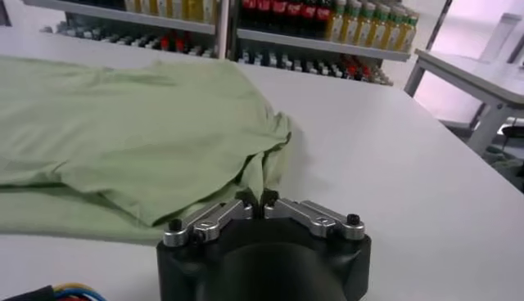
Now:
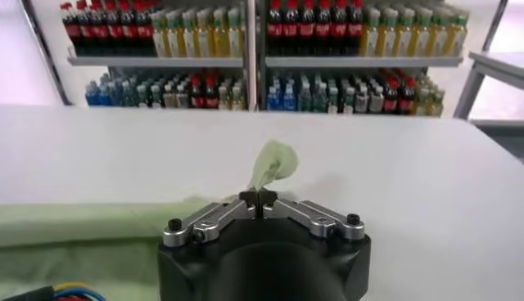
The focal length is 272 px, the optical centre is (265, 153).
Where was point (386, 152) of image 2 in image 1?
[337, 100]
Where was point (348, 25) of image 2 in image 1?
[317, 9]
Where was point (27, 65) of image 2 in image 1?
out of view
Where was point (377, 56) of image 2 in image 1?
[340, 43]
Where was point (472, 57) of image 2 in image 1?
[417, 53]
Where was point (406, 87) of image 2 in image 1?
[362, 75]
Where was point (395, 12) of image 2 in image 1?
[359, 3]
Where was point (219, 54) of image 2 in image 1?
[191, 18]
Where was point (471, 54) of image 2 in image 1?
[416, 50]
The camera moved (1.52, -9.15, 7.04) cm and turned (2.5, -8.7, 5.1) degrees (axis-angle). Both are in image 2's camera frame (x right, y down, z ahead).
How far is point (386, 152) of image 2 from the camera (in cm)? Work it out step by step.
In image 1: (337, 100)
Lens distortion: small
Without the rotation = (337, 100) rotated by (-2.5, 8.7, -5.1) degrees = (378, 101)
Parallax in y = 101 - 152 = -51 px
Pixels from centre = 101 - 153 = -52 px
Depth = (focal length * move down - pixels from centre * move ahead) / parallax = (272 * (-9.15) - (-52) * 7.04) / (-51) = (-2488.8 - (-366.08)) / (-51) = -2122.72 / (-51) = 41.6 cm
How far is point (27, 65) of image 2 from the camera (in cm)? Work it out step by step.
In image 1: out of view, so can't triangulate
Estimated depth: about 207.1 cm
